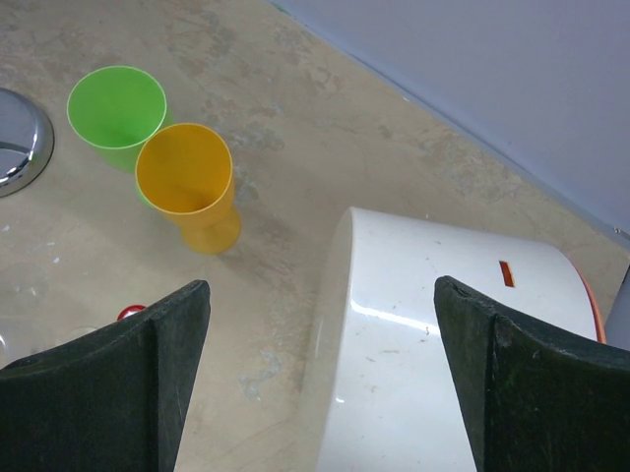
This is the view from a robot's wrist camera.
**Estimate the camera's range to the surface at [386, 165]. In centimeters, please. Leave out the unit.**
54.6

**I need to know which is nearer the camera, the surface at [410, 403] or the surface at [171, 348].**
surface at [171, 348]

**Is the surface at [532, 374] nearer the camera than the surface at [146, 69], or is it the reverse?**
surface at [532, 374]

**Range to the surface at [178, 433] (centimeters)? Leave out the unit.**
11.9

